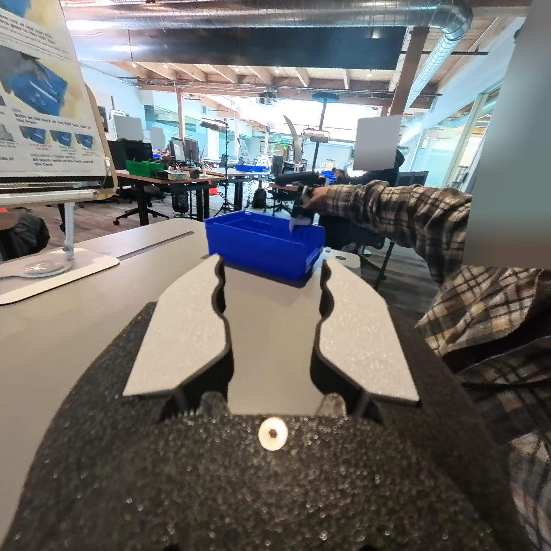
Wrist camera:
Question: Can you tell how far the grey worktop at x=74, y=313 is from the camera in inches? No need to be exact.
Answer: 15 in

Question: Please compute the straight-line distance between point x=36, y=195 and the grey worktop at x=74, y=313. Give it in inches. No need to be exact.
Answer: 8 in

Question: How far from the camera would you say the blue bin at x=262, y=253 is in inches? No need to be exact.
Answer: 22 in

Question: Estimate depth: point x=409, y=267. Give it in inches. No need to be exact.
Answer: 117 in

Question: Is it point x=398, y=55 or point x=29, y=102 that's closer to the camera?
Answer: Point x=29, y=102

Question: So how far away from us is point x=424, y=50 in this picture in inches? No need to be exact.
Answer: 155 in

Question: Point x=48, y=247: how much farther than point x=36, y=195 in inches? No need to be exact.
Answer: 72 in

